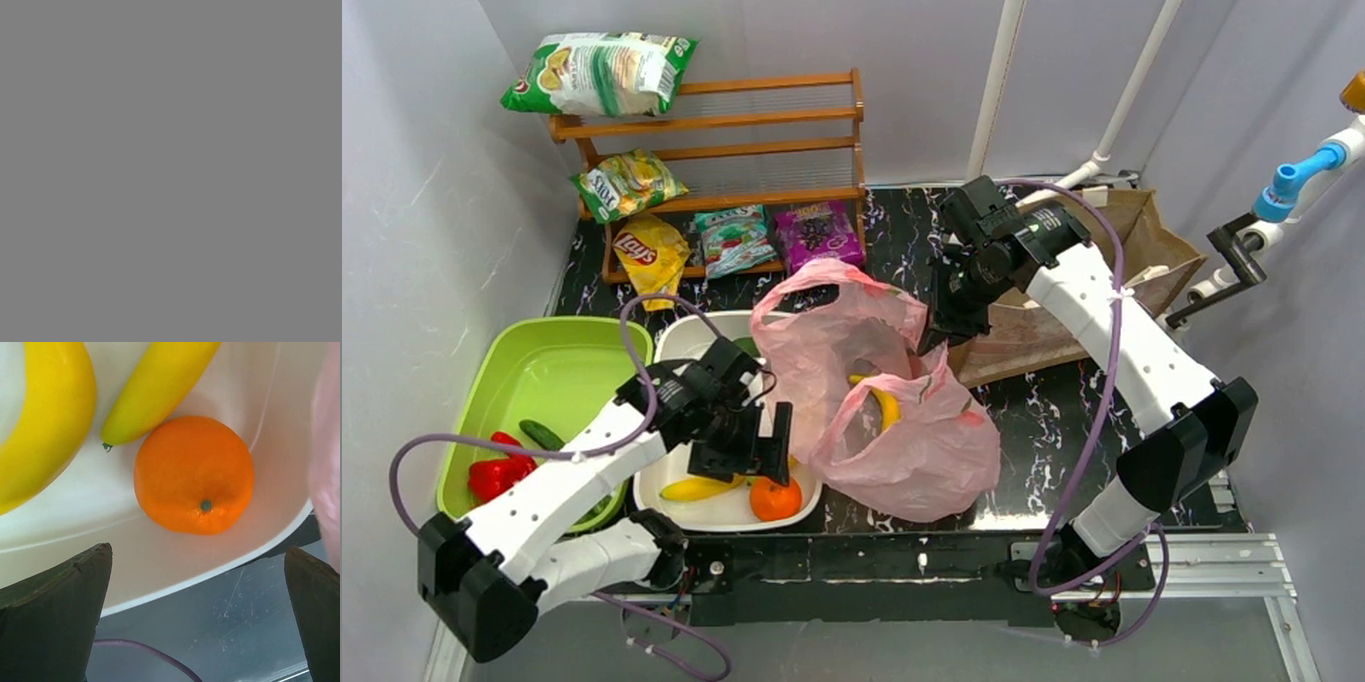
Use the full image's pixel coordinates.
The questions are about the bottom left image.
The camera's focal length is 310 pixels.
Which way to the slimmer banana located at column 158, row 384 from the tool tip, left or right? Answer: left
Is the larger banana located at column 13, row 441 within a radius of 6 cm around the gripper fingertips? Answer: No.
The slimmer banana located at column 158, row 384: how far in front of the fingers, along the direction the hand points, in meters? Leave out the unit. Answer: 0.073
